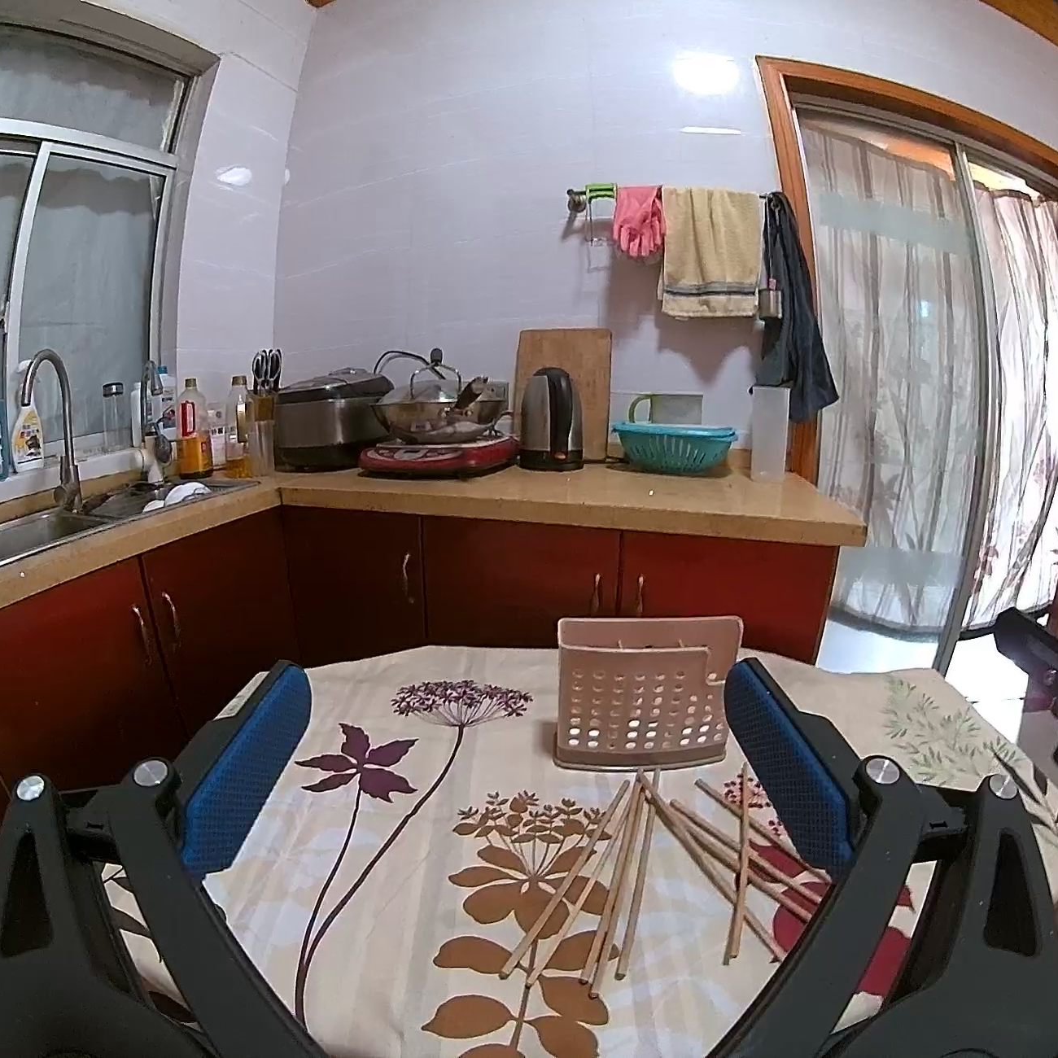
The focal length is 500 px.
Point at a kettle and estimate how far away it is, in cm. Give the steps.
Location: (553, 409)
Edges: (521, 419), (581, 419)
Size in pixels = 581 - 521 = 60 px
Actual size ≈ 13.6 cm
Distance from the camera = focal length * actual size / size in pixels = 500 * 13.6 / 60 = 113.3 cm
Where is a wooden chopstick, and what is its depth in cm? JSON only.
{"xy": [602, 820], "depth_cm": 38.5}
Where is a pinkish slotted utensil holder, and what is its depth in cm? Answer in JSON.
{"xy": [639, 681], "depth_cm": 42.7}
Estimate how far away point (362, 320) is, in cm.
144.3
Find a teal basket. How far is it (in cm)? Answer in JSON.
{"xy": [662, 449], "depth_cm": 103.2}
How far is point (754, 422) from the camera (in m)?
0.989
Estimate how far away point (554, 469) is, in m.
1.091
